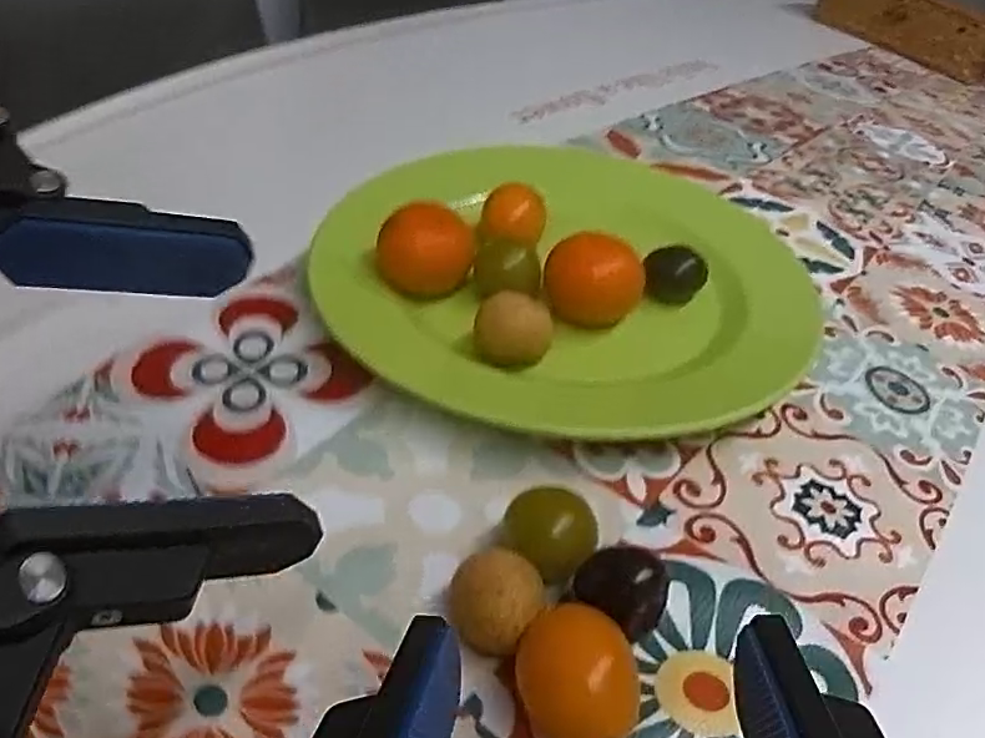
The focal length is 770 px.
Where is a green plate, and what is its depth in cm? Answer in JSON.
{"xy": [680, 370], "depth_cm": 29.2}
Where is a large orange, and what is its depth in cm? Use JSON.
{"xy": [596, 281], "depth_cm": 28.8}
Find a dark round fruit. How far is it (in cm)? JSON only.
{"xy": [624, 584], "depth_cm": 19.6}
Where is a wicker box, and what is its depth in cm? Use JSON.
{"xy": [935, 33], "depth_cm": 85.5}
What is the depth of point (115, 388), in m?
0.25
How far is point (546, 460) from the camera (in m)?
0.26
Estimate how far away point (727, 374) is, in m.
0.28
